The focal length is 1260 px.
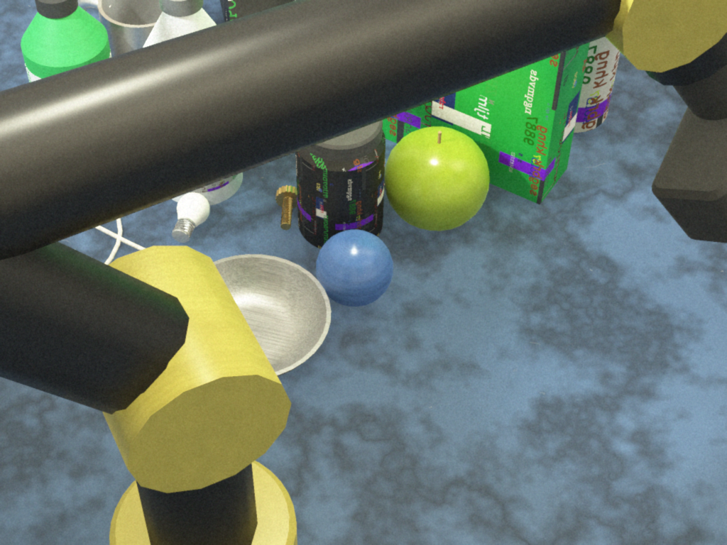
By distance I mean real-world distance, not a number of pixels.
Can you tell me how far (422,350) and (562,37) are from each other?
309 mm

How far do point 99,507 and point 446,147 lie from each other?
1.144ft

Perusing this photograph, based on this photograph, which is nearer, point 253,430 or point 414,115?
point 253,430

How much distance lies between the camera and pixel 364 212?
2.974 feet

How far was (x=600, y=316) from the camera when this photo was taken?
90.0 cm

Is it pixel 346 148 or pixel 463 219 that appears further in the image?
pixel 463 219

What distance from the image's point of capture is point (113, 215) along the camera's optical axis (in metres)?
0.519

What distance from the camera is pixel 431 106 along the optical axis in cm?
96.8

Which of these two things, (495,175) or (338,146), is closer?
(338,146)

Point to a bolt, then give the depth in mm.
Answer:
[287,204], 953 mm

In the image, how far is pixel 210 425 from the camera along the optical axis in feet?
1.964

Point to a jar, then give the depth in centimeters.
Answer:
(341, 184), 87.8 centimeters

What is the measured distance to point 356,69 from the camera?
55.6 cm

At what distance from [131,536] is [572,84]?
0.444m

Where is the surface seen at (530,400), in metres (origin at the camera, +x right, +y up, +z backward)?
(0.113, -0.086, -0.851)

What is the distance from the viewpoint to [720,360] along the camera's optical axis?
875 millimetres

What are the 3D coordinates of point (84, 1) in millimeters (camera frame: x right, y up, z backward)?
(-223, 217, -1008)

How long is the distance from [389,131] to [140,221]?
212 millimetres

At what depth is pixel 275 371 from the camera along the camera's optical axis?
85.0 cm
